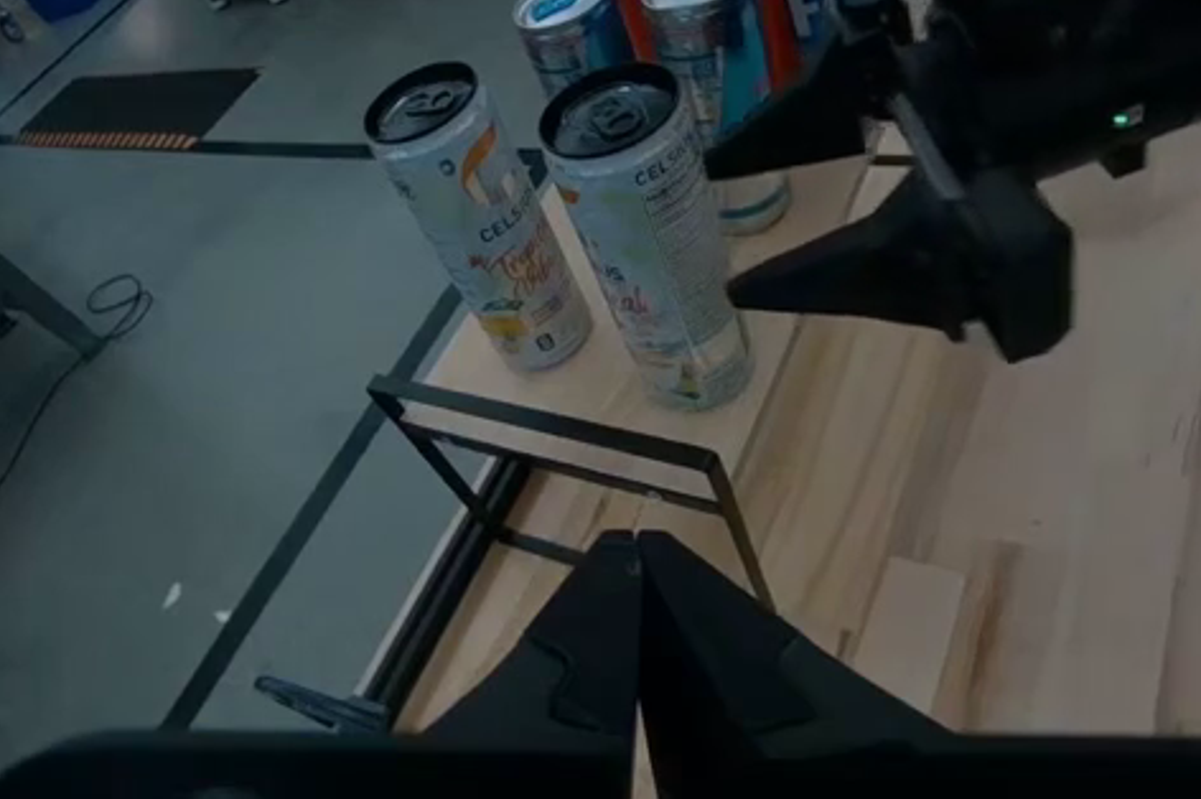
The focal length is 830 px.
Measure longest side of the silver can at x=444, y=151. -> 15.5 cm
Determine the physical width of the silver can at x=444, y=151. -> 5.3 cm
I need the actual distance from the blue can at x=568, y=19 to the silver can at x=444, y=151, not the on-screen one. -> 11.4 cm
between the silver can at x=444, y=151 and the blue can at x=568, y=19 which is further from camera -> The blue can
